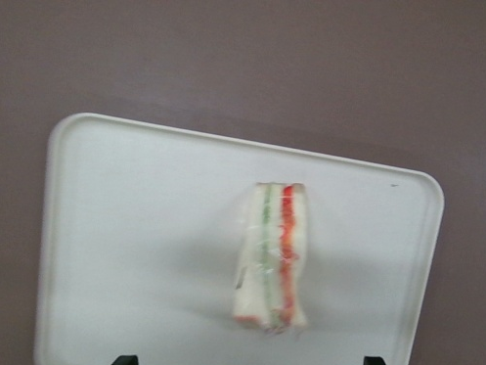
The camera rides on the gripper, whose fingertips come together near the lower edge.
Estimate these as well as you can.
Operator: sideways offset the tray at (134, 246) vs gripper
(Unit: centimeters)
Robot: left: 12.9
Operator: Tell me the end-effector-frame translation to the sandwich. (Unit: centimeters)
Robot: right: 0.4; up: 0.4; forward: 19.6
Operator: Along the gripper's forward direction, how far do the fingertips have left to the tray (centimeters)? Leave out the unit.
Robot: 20.7
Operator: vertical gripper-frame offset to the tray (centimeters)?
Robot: up: 1.3
